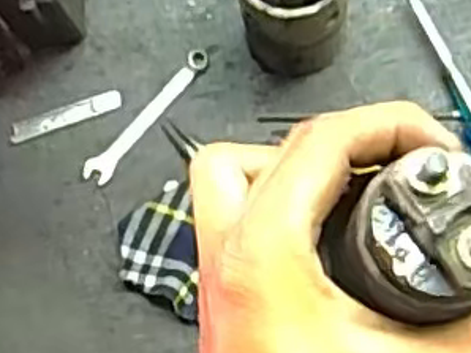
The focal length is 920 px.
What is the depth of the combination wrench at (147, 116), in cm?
60.9
